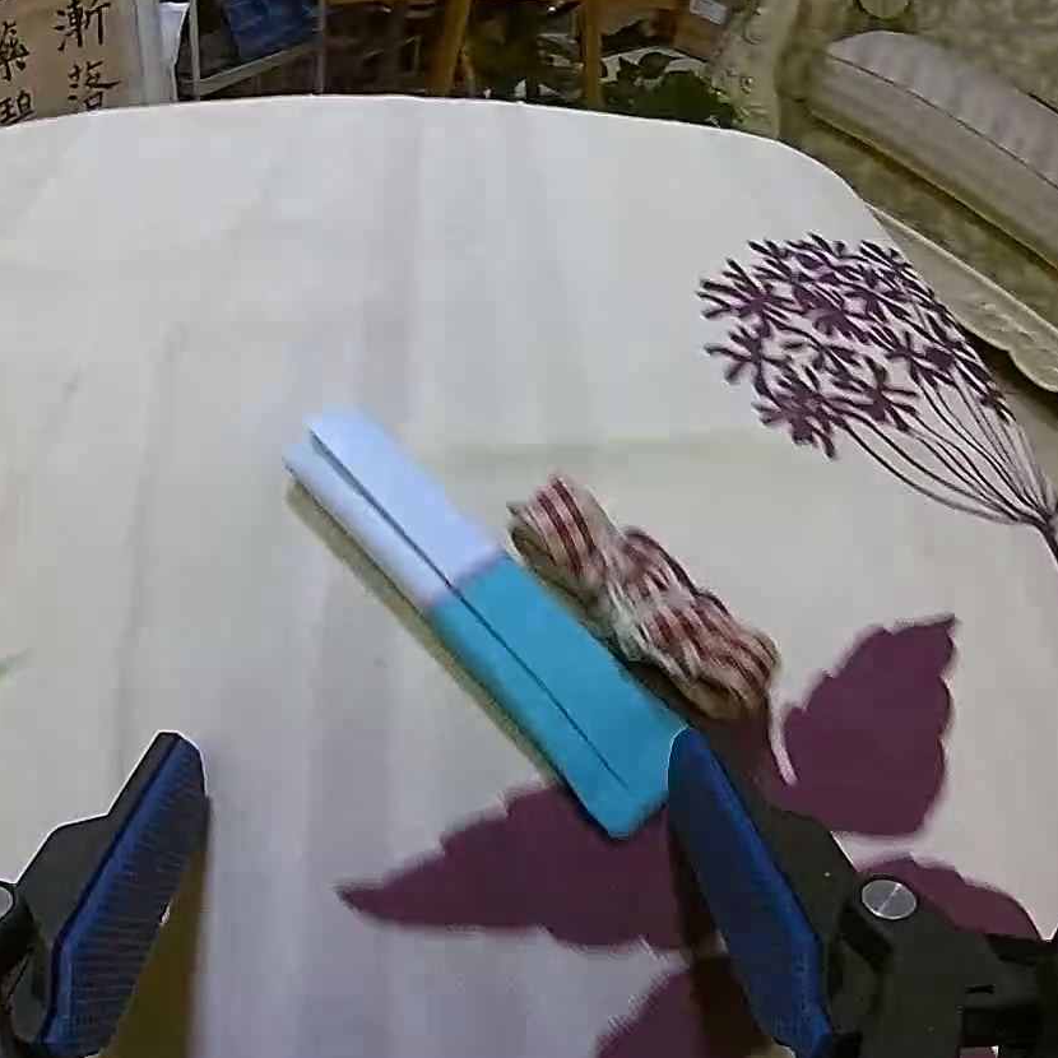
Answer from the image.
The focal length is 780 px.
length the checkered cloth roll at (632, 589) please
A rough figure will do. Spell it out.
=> fifty-six millimetres
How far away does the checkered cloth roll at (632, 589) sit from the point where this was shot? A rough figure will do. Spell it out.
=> one hundred thirty-three millimetres
